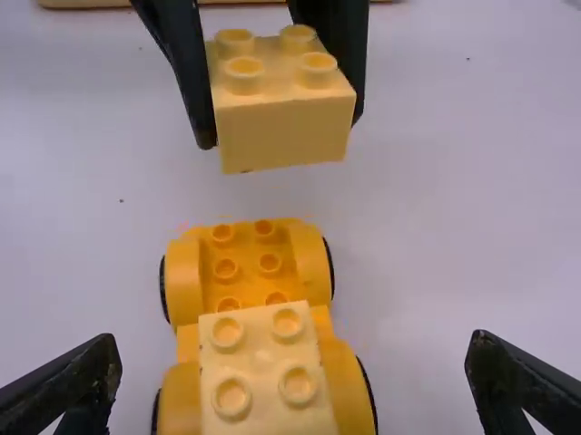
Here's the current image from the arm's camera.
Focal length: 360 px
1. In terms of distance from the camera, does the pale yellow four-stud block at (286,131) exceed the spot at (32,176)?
No
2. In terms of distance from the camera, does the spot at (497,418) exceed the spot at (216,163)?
No
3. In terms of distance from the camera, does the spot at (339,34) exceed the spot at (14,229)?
No
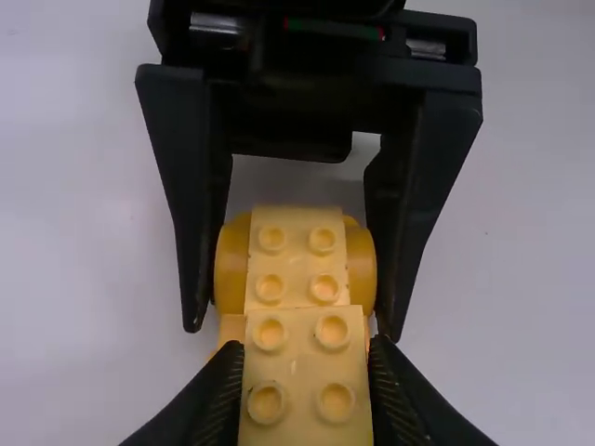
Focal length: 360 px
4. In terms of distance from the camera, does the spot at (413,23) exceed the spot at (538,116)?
No
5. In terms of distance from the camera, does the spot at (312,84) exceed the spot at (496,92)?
No
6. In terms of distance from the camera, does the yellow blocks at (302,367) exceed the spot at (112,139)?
No
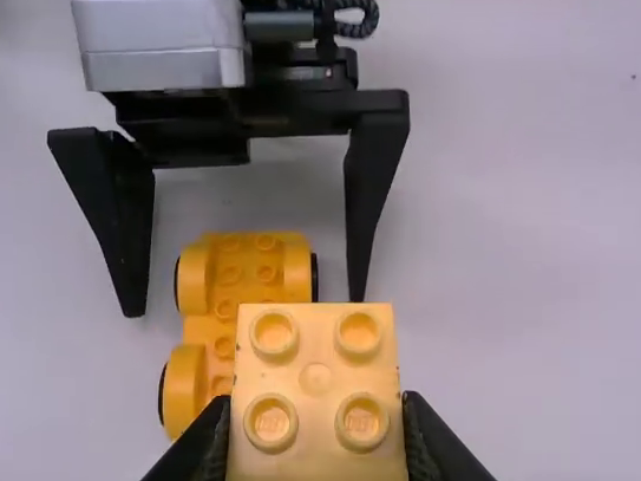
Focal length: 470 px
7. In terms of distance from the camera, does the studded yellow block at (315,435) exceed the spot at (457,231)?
No
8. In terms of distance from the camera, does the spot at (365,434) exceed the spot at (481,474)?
Yes
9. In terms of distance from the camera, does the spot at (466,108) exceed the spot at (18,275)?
Yes
